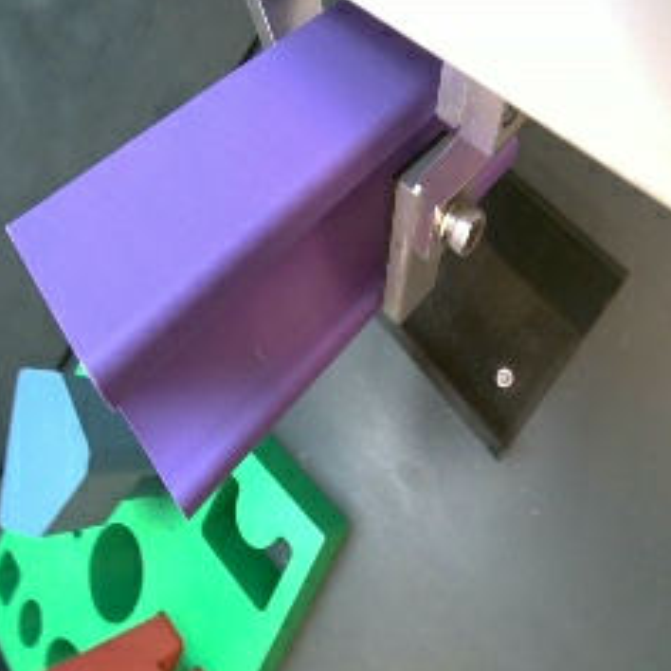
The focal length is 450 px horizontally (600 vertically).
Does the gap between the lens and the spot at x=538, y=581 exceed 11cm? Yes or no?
yes
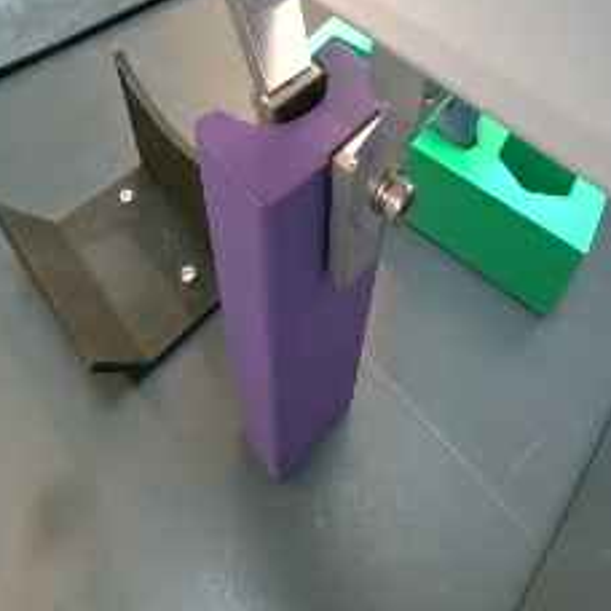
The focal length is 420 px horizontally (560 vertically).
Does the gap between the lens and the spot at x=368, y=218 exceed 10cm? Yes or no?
yes
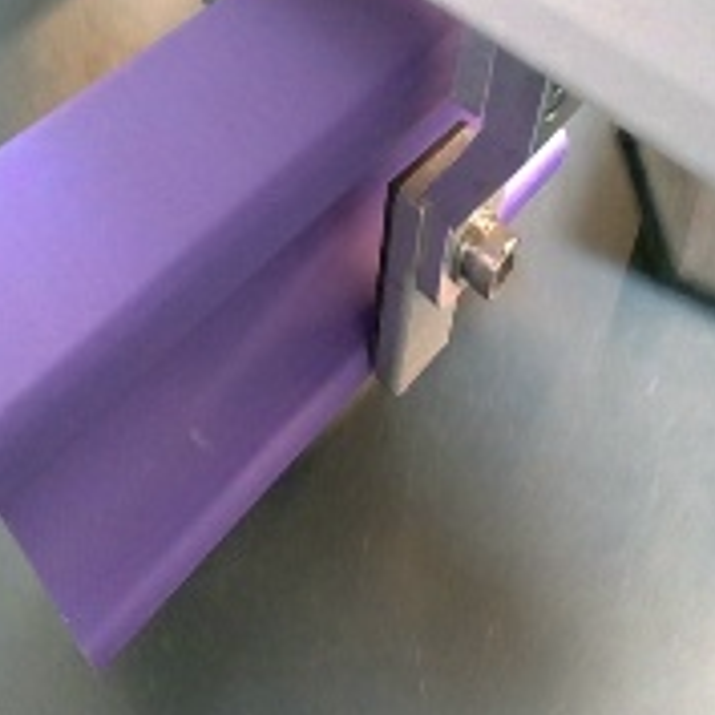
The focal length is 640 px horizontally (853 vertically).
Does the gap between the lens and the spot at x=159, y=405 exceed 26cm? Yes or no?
no
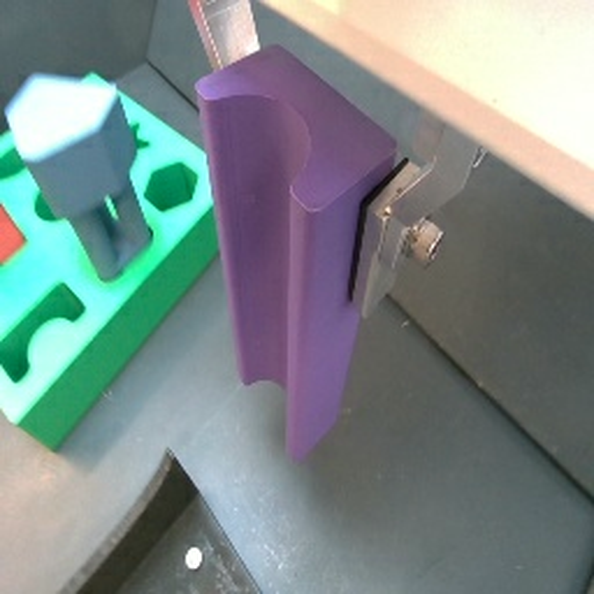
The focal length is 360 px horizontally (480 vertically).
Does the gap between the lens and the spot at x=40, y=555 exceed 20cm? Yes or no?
yes
